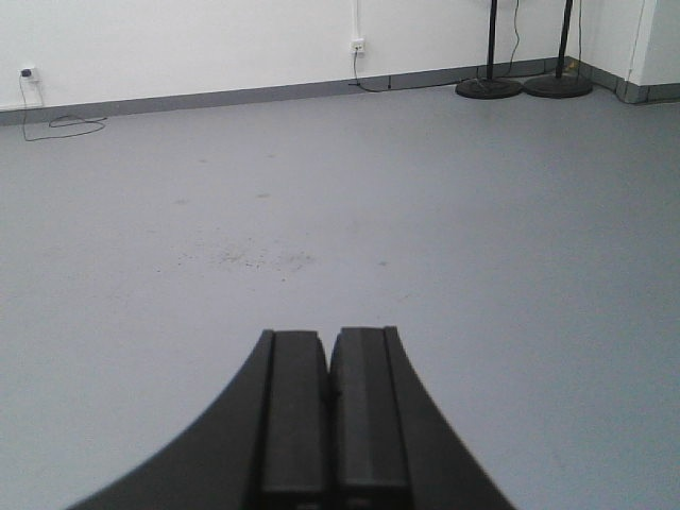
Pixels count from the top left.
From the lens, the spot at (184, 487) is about 0.3ft away.
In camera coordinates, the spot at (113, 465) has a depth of 3.7ft.
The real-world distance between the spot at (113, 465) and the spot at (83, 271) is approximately 2.9ft.
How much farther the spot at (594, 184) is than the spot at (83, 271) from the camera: 1.0ft.
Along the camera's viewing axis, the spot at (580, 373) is 4.2ft out.
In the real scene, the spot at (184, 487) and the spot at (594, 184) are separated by 7.6ft, point to point.
